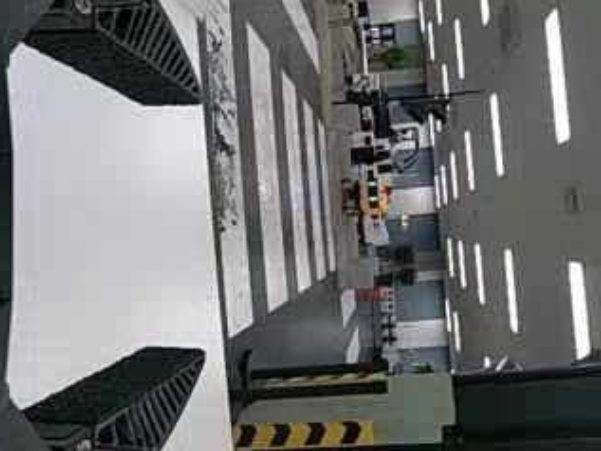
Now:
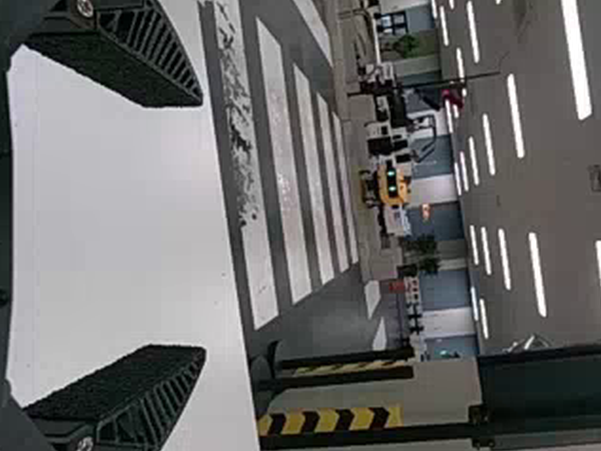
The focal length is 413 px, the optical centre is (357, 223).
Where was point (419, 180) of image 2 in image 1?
[400, 191]
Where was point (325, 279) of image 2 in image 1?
[301, 287]
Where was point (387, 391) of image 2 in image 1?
[360, 405]
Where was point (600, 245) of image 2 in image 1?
[572, 266]
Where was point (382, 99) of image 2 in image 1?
[366, 109]
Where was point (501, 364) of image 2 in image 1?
[475, 385]
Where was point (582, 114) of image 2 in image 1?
[561, 138]
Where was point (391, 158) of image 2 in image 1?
[373, 168]
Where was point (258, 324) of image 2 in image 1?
[233, 332]
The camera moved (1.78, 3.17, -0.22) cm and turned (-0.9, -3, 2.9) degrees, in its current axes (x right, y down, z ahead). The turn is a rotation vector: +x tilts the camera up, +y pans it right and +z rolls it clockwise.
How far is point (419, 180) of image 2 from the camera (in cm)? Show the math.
In image 1: (400, 191)
Lens distortion: small
Corrected for the turn = (400, 191) rotated by (0.9, 3, -2.9) degrees = (420, 182)
Shift in y = 182 − 180 = 2 px, too small to triangulate
Depth by eye ≈ 1081.7 cm
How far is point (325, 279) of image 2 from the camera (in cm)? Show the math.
In image 1: (301, 287)
Lens distortion: small
Corrected for the turn = (301, 287) rotated by (0.9, 3, -2.9) degrees = (326, 282)
Shift in y = 282 − 279 = 3 px, too small to triangulate
Depth by eye ≈ 420.5 cm
